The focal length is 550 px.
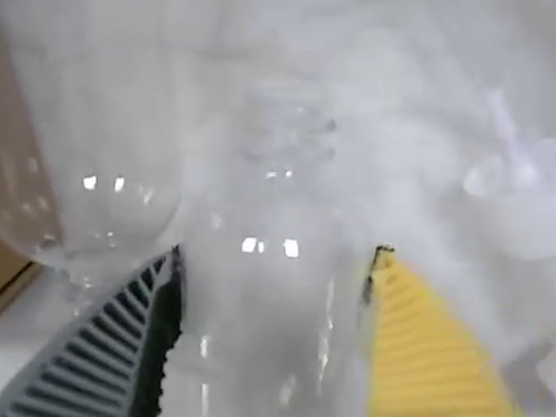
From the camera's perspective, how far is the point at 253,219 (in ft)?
0.419

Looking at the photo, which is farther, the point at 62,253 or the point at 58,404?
the point at 62,253

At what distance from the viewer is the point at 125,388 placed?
88 mm

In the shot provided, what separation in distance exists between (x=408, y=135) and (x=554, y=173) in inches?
1.20

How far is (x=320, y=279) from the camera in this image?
0.431 ft

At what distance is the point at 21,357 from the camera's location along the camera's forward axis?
0.156 meters

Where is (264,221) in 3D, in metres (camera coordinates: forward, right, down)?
(0.128, -0.003, 0.003)

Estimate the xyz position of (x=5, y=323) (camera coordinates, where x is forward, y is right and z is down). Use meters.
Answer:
(0.151, -0.076, 0.032)

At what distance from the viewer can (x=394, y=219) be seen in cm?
13.1

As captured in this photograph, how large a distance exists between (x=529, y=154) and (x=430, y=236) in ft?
0.089

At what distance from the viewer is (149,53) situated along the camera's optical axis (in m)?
0.119

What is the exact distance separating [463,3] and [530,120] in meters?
0.029

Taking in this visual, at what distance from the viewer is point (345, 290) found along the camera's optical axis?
132mm

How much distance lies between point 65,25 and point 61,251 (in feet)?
0.185

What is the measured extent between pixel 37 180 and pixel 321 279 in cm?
7.2

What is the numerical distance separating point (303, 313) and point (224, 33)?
67 millimetres

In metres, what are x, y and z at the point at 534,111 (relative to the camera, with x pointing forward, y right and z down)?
(0.120, 0.053, -0.020)

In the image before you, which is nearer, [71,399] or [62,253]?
[71,399]

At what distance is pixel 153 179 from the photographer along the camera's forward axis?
0.130 meters

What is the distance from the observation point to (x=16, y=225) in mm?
122

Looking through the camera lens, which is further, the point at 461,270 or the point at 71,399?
the point at 461,270
